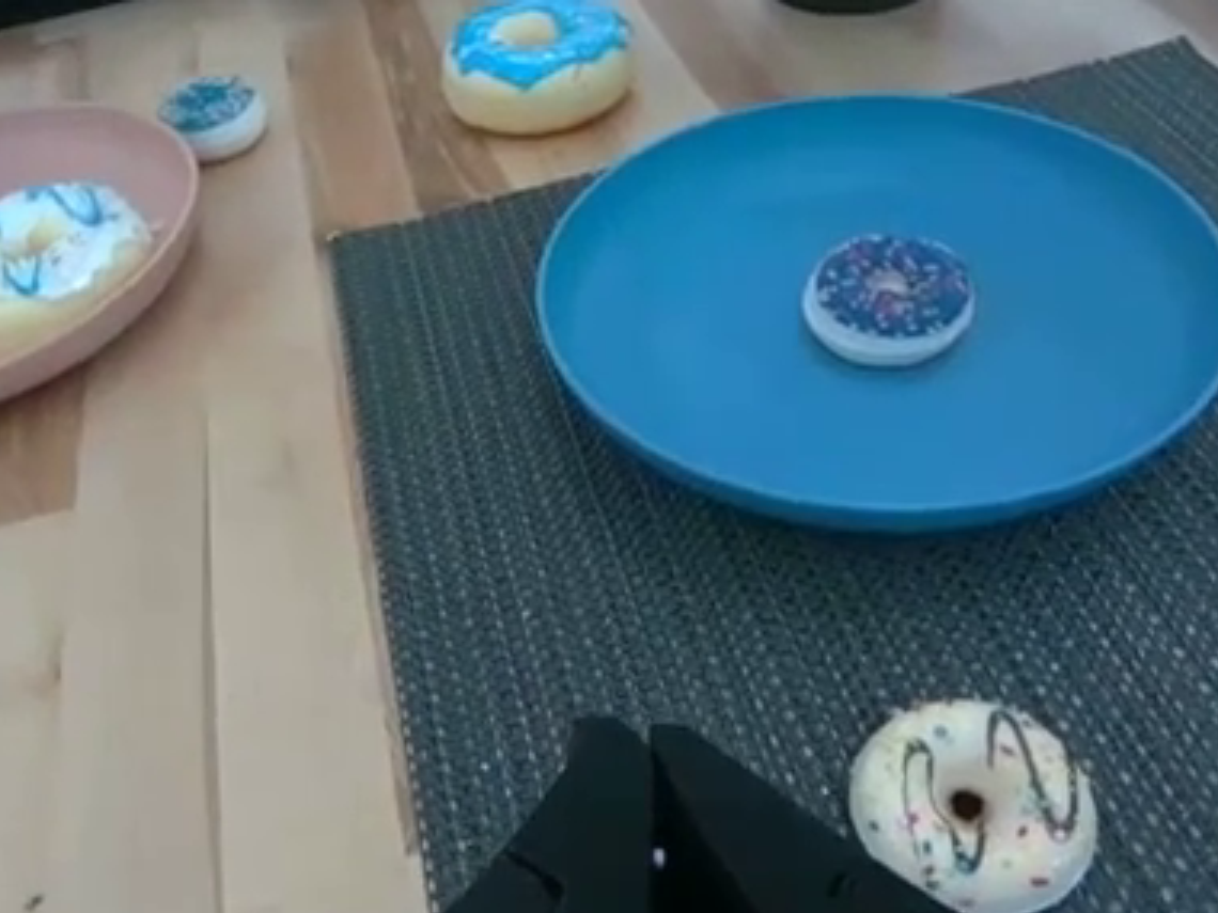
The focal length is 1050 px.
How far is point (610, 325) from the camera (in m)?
0.326
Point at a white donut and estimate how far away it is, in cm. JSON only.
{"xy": [24, 267], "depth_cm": 34.5}
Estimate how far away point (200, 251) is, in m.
0.406
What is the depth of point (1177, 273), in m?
0.303
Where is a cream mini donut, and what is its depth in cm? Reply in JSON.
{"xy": [536, 62], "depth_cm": 41.6}
